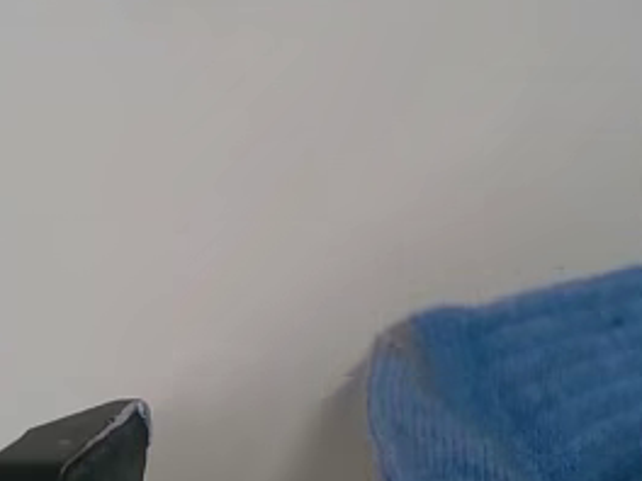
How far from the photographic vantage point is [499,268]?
131mm

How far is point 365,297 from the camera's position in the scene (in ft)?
0.408

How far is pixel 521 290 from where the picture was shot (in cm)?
13.0

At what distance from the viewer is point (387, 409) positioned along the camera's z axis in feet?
0.312

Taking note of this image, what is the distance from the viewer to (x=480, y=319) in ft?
0.347

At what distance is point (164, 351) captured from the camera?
11.5 cm

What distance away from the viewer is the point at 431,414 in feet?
0.293

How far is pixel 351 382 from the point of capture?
0.117 metres
